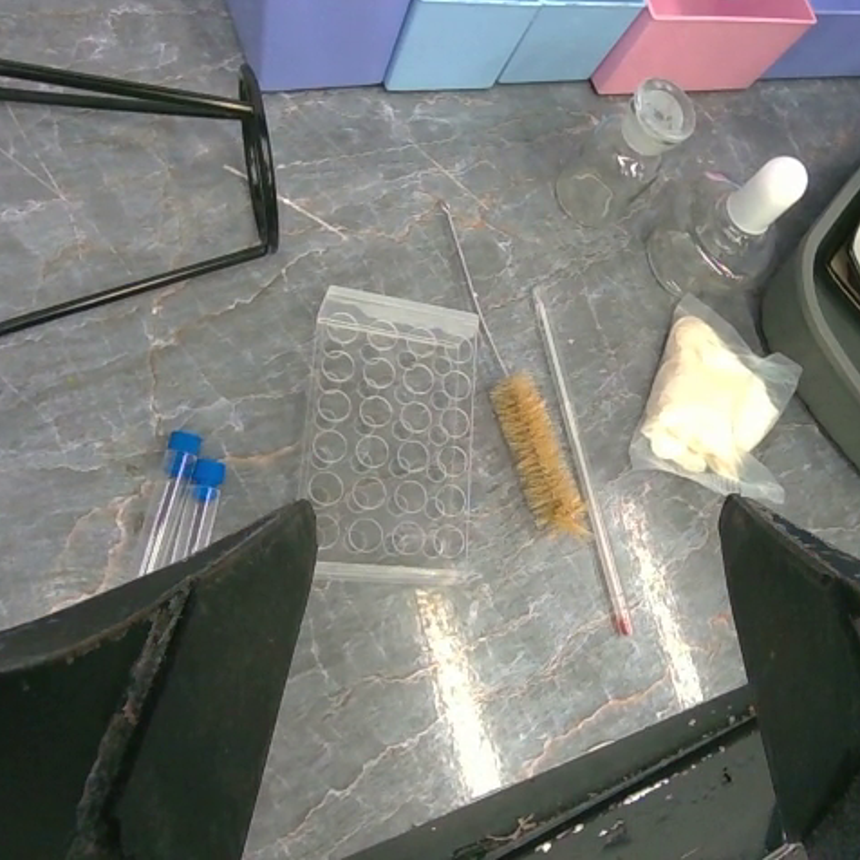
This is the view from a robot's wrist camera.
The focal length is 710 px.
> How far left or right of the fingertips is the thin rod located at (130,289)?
left: 17 cm
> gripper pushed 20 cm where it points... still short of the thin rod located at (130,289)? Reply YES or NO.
NO
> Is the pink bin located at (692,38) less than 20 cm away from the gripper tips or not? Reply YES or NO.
NO
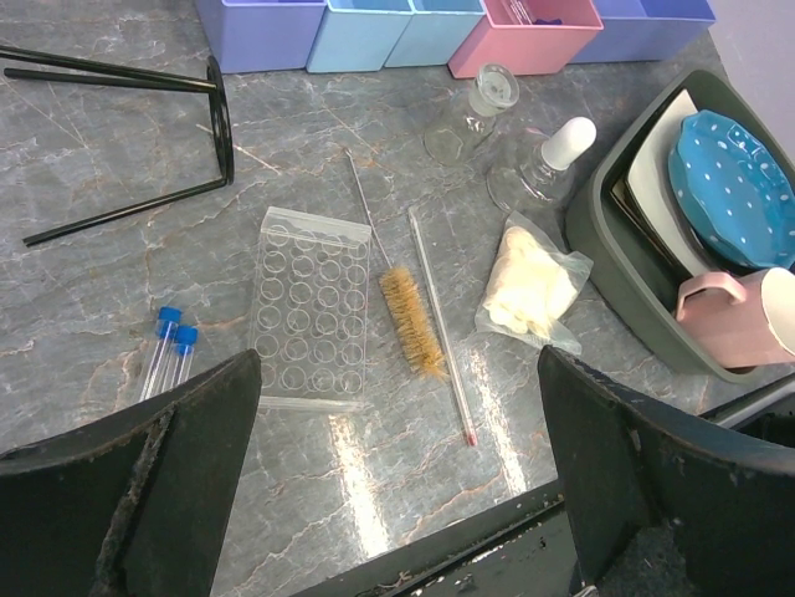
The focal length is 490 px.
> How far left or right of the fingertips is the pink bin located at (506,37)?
right: 9 cm
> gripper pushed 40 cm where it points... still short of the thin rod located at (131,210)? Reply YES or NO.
NO
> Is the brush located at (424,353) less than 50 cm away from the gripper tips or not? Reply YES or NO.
YES
